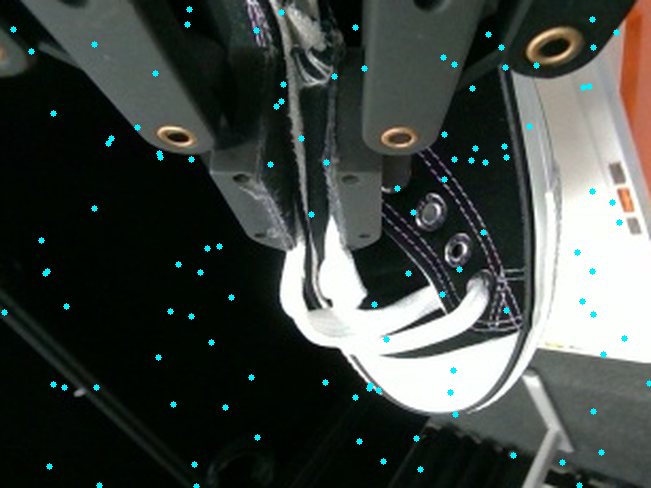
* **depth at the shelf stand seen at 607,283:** 212 millimeters
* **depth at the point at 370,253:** 115 millimeters
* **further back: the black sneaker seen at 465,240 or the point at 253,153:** the black sneaker seen at 465,240
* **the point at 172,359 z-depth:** 1276 millimeters
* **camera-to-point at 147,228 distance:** 1283 millimeters
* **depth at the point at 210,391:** 1328 millimeters
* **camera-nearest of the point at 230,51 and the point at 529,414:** the point at 230,51
